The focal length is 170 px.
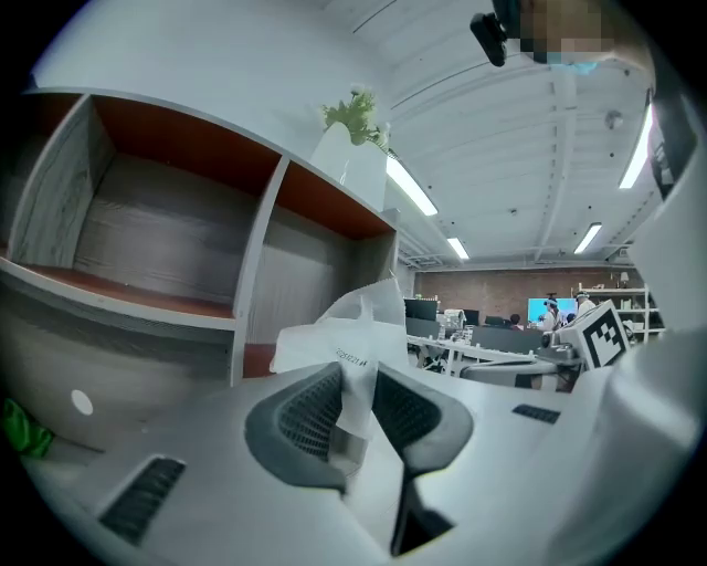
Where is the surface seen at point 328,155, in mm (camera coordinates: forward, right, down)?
(255, -45, -233)

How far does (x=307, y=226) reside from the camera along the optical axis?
13.20 inches

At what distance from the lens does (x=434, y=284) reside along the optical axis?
15.440 ft

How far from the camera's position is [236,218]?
0.242 meters

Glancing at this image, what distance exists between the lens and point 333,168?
25.9 cm

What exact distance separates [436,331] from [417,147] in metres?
2.249

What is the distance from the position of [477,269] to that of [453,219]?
2117 millimetres

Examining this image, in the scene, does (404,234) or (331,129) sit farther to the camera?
(404,234)

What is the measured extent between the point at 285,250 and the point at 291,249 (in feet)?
0.038

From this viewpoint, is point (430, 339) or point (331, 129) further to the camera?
point (430, 339)

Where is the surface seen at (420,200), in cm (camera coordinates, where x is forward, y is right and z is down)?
(181.0, 80.5, -101.3)

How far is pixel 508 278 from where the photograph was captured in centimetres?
339.1

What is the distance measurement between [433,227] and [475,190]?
3.259 feet

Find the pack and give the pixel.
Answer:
(345, 331)

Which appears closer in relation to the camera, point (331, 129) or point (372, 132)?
point (331, 129)

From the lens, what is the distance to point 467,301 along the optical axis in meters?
4.026

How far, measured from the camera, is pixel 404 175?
4.820 ft

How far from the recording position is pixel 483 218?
240.3 centimetres
